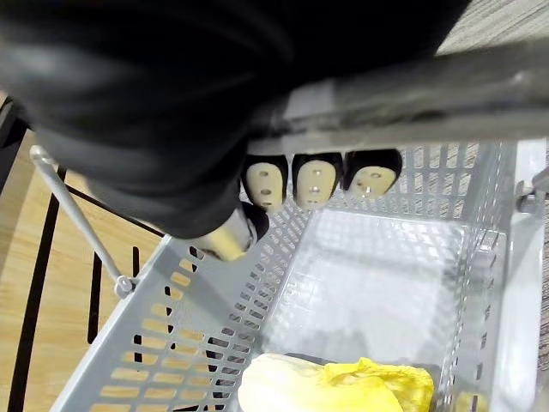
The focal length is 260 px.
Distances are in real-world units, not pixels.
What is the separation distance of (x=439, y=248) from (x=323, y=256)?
13.5cm

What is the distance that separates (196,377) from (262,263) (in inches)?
5.33

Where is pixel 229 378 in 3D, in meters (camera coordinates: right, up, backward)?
(-0.043, -0.182, -0.291)

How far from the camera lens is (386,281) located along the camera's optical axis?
1.008 ft

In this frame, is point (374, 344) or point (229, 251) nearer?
point (229, 251)

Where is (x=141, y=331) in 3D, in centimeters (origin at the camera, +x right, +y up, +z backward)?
(-9.4, -8.6, -19.3)

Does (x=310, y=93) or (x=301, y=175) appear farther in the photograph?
(x=301, y=175)

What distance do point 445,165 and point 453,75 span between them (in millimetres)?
259

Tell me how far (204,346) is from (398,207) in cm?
27.5

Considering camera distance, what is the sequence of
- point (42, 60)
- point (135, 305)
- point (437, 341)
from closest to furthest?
1. point (42, 60)
2. point (135, 305)
3. point (437, 341)

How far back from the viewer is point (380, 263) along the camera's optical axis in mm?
321

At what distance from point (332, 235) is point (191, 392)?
0.807 feet

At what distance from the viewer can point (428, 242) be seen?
308 mm

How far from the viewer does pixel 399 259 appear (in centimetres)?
31.3

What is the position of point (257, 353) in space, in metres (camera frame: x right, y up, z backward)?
(-0.012, -0.168, -0.317)

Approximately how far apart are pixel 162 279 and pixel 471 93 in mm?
209

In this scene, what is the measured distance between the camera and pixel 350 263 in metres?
0.34

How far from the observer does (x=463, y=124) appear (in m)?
0.05

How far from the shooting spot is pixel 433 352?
0.26m

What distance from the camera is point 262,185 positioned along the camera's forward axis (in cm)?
9.3

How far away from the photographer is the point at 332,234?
366 millimetres

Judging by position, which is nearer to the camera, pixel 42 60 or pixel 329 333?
pixel 42 60

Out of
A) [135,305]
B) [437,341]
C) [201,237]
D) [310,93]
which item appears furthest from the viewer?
[437,341]
